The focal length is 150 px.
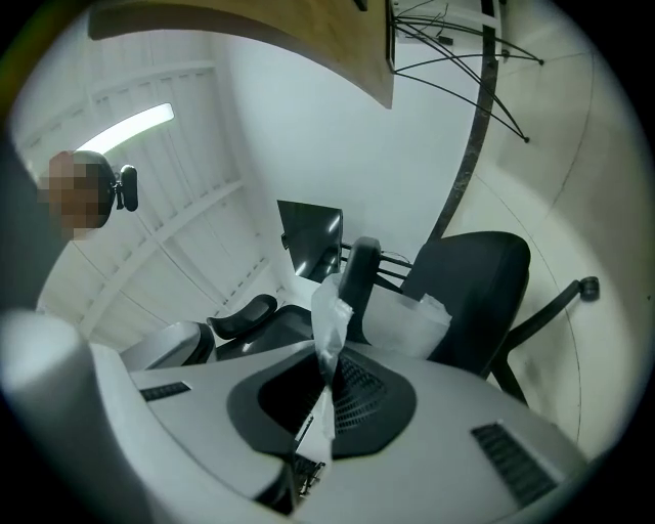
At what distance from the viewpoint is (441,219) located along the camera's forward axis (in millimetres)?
1205

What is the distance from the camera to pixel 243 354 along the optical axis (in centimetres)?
43.7

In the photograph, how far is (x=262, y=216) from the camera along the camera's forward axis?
2.29m

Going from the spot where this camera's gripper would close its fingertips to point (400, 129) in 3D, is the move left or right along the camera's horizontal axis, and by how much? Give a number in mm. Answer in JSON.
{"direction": "right", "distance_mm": 559}

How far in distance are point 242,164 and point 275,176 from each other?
605 millimetres

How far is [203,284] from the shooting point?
199.3 centimetres

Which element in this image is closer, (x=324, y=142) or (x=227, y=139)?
(x=324, y=142)

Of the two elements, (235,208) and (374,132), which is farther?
(235,208)

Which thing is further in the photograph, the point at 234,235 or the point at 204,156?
the point at 234,235

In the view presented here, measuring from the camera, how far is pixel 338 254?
1.59m

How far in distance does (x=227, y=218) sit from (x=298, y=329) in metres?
2.27

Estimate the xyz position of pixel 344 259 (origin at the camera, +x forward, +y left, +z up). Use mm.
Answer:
(1776, -205, 8)

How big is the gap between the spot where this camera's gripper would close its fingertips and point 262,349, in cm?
49.7

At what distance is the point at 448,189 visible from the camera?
1.01 metres

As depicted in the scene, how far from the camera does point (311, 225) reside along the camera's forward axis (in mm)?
1484

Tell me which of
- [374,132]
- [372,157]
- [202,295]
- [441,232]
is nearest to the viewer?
[374,132]

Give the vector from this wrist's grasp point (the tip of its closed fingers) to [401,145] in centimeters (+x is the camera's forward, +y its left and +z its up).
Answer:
(86.0, -58.8, 94.1)

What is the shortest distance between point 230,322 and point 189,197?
1915 mm

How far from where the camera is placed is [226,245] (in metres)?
2.24

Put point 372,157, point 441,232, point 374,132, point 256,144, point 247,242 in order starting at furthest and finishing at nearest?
point 247,242 → point 256,144 → point 441,232 → point 372,157 → point 374,132

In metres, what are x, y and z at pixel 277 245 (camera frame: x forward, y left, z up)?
(2.633, 0.858, 0.265)

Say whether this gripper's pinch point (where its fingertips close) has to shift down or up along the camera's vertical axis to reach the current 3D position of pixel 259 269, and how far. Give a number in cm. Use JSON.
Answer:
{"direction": "down", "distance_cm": 14.0}

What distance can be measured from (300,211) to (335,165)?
54.9cm

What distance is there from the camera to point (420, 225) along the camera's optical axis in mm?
1346

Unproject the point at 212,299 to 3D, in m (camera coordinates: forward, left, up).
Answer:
(2.155, 1.874, -0.644)

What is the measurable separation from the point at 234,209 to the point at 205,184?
24.28 inches

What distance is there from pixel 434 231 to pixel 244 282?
310.2 cm
